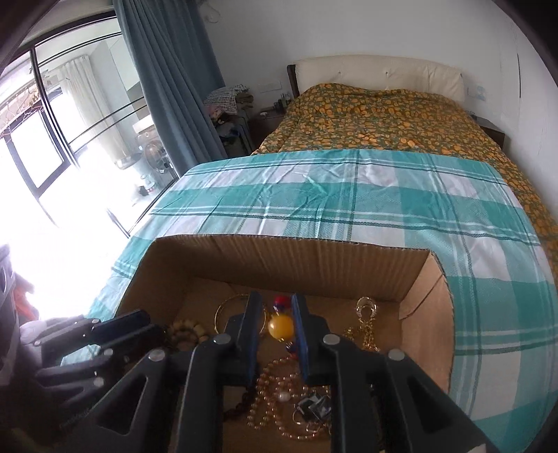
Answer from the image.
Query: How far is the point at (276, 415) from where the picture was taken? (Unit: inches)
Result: Looks like 5.8 inches.
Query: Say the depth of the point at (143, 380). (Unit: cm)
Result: It's about 5.3 centimetres away.
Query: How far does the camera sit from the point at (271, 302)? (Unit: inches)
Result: The point at (271, 302) sits about 9.3 inches away.
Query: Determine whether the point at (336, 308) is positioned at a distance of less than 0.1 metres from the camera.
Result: no
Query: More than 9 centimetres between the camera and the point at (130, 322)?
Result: yes
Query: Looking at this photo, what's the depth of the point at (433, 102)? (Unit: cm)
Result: It's roughly 112.9 centimetres from the lens.
